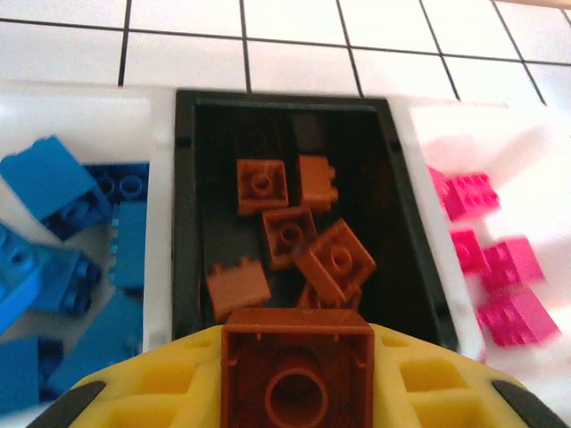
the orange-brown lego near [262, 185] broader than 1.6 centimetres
Yes
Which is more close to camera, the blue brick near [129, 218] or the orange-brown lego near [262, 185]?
The blue brick
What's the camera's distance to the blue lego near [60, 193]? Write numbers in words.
Seventeen centimetres
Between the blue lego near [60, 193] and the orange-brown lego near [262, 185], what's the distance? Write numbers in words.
Eleven centimetres
